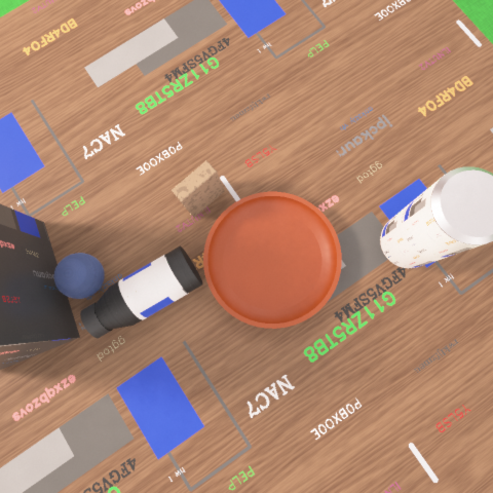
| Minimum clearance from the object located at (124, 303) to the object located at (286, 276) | 0.4cm |
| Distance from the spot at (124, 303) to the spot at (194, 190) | 11.6cm |
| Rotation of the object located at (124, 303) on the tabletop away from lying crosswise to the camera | 30 degrees |
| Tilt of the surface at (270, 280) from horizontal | 0 degrees |
